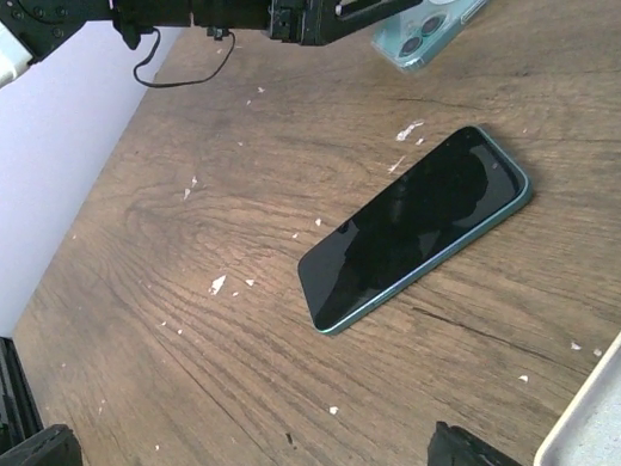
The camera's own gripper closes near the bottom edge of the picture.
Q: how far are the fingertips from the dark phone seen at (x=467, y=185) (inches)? 9.0
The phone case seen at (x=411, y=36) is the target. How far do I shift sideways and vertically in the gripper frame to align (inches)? right by 4.6 / up by 3.7
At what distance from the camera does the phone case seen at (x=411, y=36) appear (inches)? 13.7
